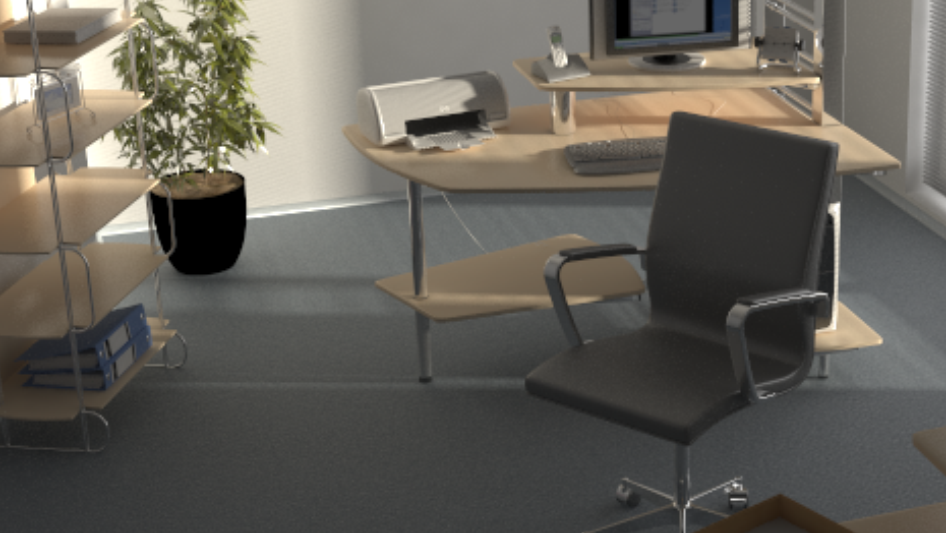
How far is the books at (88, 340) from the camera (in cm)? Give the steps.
Endpoints: (28, 371), (146, 323)
Actual size ~ 37.4 cm
Size in the image = sqrt((146 - 28)**2 + (371 - 323)**2) = 127 px
Focal length ~ 1800 px
Depth = focal length * actual size / size in the image = 1800 * 37.4 / 127 = 530.1 cm
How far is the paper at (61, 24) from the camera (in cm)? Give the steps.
Endpoints: (7, 25), (115, 24)
Actual size ~ 30.5 cm
Size in the image = sqrt((115 - 7)**2 + (25 - 24)**2) = 108 px
Depth = focal length * actual size / size in the image = 1800 * 30.5 / 108 = 508.3 cm
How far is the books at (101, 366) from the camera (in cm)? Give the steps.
Endpoints: (25, 384), (150, 336)
Actual size ~ 39.9 cm
Size in the image = sqrt((150 - 25)**2 + (384 - 336)**2) = 134 px
Depth = focal length * actual size / size in the image = 1800 * 39.9 / 134 = 536.0 cm
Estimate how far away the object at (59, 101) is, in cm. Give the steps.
Endpoints: (46, 70), (46, 130)
Actual size ~ 16.7 cm
Size in the image = 130 - 70 = 60 px
Depth = focal length * actual size / size in the image = 1800 * 16.7 / 60 = 501.0 cm
